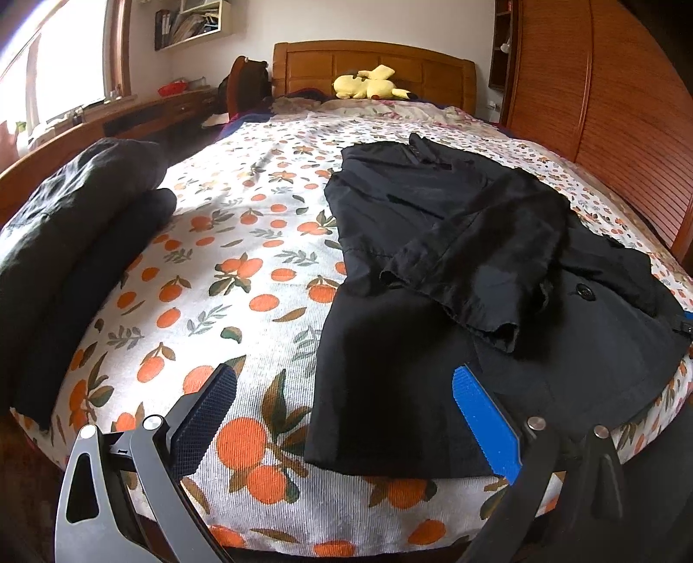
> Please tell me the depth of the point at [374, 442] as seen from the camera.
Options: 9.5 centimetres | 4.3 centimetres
9.5 centimetres
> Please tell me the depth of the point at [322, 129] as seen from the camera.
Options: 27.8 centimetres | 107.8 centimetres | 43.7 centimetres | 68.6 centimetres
68.6 centimetres
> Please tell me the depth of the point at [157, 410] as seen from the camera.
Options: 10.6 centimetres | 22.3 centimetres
10.6 centimetres
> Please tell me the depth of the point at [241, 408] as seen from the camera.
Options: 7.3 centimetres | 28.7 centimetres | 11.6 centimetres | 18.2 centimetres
11.6 centimetres
